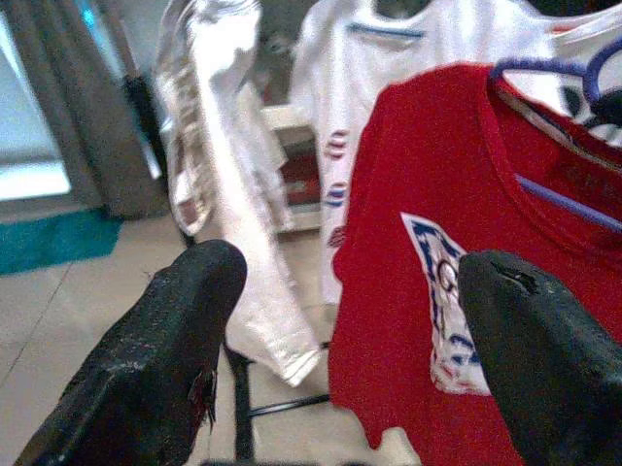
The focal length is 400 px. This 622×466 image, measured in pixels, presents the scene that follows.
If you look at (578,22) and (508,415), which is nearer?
(508,415)

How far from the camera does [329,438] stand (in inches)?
33.87

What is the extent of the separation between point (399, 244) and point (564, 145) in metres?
0.18

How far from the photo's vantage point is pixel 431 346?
0.42 meters

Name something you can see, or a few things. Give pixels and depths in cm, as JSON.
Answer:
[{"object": "white shirt", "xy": [209, 165], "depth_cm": 53.9}]

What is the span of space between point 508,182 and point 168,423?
27.6cm

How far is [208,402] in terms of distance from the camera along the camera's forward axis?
0.08m

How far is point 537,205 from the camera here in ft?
0.90

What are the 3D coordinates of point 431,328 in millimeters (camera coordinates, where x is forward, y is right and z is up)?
(412, 122, -98)

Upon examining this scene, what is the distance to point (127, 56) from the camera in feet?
1.57

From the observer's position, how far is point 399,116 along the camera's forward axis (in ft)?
1.15

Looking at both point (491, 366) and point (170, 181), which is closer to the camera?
point (491, 366)

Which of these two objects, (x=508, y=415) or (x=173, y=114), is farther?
(x=173, y=114)

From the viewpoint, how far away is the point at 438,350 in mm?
394

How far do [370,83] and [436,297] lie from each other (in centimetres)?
36.3

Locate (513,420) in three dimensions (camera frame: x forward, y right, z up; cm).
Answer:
(7.7, 3.9, -3.7)

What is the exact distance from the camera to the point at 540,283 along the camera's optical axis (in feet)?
0.25

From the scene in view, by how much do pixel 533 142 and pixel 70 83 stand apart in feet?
4.31
